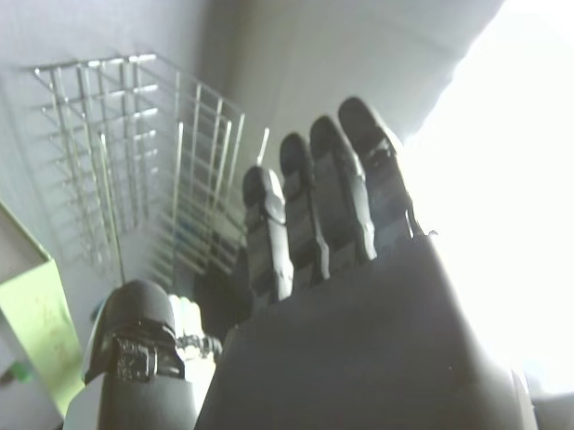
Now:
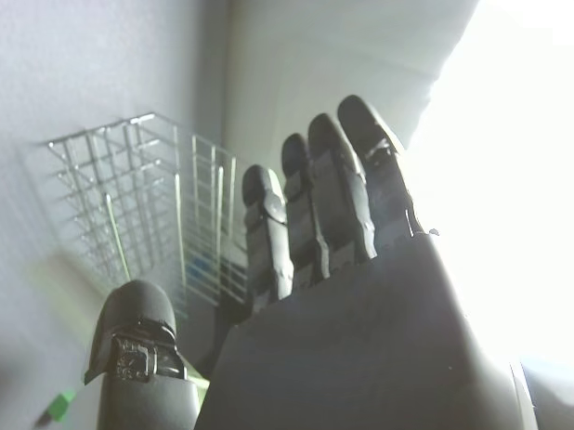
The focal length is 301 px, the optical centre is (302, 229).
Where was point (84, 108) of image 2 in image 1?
[78, 34]
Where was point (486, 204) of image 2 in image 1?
[487, 195]
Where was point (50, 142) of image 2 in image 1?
[36, 68]
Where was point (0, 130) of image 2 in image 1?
out of view
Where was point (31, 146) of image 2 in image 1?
[13, 70]
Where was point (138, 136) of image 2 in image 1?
[136, 78]
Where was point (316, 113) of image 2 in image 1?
[329, 79]
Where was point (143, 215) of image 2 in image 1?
[132, 167]
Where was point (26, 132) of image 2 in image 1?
[9, 52]
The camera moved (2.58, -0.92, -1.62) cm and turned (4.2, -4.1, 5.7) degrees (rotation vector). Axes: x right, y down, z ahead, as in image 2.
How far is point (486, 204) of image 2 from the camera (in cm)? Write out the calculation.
In image 1: (487, 195)
Lens distortion: small
Without the rotation = (487, 195) rotated by (-4.2, 4.1, -5.7) degrees = (513, 196)
Parallax in x = 513 - 486 = 27 px
Pixels from centre = 513 - 302 = 211 px
Depth = (focal length * move right - pixels from centre * move ahead) / parallax = (301 * 2.58 - 211 * (-1.62)) / 27 = (776.58 - (-341.82)) / 27 = 1118.4 / 27 = 41.4 cm
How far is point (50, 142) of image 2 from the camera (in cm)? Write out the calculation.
In image 1: (36, 68)
Lens distortion: too large to triangulate
Depth: about 26.5 cm
